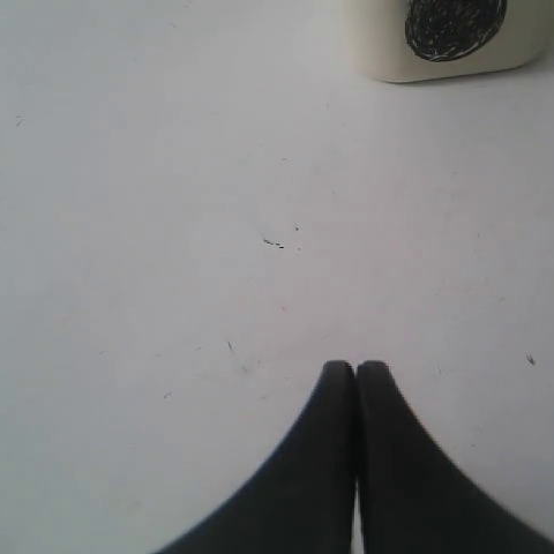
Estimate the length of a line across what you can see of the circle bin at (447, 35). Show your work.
True size ≈ 12.3 cm
Opposite edges: (350, 40), (547, 40)
Size in the image = 547 - 350 = 197 px
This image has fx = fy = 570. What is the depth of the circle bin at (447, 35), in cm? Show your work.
Distance = focal length × true size / size in the image = 570 × 12.3 / 197 = 35.6 cm
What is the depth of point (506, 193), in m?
0.328
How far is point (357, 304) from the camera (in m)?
0.290
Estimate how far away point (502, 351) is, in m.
0.267
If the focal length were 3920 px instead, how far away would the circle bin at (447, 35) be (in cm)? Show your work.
Distance = focal length × true size / size in the image = 3920 × 12.3 / 197 = 244.8 cm
